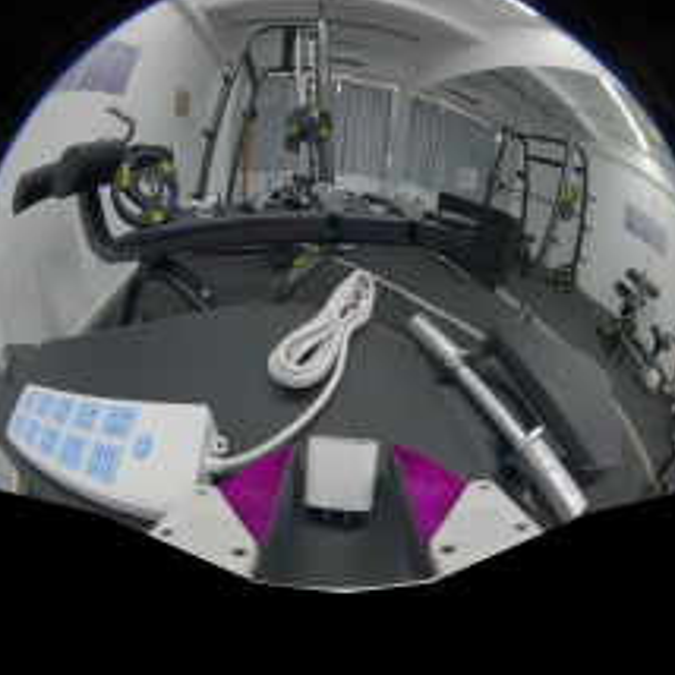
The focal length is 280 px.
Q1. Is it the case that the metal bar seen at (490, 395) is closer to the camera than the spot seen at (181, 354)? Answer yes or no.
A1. no

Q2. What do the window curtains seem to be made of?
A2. Grey fabric

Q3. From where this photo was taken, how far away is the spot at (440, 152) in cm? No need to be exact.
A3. Maybe 370 cm.

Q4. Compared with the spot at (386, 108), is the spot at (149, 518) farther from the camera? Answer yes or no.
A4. no

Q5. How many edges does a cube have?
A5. A cube has 12 edges.

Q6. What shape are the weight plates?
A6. The weight plates are round discs with a hole in the middle.

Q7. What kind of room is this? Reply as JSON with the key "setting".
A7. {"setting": "gym"}

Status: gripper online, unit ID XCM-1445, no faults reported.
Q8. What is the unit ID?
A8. XCM-1445

